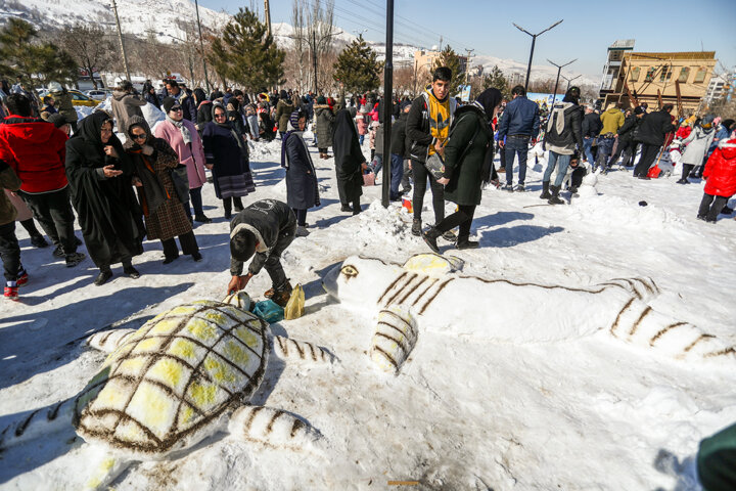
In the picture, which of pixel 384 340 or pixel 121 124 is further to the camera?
pixel 121 124

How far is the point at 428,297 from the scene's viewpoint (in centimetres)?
306

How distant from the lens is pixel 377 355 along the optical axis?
2586 mm

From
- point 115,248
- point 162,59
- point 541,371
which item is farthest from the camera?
point 162,59

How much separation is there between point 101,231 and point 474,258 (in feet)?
13.9

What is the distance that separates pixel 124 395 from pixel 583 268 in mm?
4598

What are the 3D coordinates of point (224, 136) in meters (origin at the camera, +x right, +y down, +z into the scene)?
(-2.20, -1.67, 5.37)

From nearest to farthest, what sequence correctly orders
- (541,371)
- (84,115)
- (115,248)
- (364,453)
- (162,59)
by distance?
(364,453) → (541,371) → (115,248) → (84,115) → (162,59)

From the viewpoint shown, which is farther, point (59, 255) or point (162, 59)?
point (162, 59)

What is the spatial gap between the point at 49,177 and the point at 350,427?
14.7ft

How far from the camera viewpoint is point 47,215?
4316 millimetres

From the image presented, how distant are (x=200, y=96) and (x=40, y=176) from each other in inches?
324

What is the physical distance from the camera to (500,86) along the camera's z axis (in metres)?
45.0

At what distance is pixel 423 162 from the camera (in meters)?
4.48

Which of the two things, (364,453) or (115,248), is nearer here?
(364,453)

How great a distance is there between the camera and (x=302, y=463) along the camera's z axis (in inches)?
74.2

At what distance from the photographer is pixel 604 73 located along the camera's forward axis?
46.7 m

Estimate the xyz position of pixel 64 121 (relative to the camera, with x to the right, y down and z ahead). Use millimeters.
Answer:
(-4122, -1689, 4758)

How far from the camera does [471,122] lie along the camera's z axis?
3.84 m

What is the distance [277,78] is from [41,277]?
90.2 ft

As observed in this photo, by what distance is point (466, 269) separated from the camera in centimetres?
403

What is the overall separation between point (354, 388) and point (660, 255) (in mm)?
4690

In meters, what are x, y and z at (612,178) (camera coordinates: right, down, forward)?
(6.87, -1.88, 9.82)
